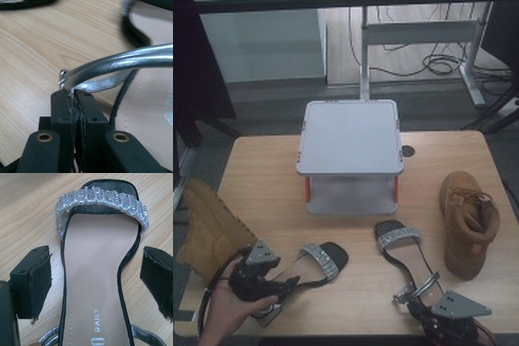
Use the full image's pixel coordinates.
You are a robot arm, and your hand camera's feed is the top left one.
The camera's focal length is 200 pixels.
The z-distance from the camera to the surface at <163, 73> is 0.150 m.
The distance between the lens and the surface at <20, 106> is 0.149 m.
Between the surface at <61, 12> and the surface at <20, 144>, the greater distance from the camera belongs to the surface at <61, 12>.
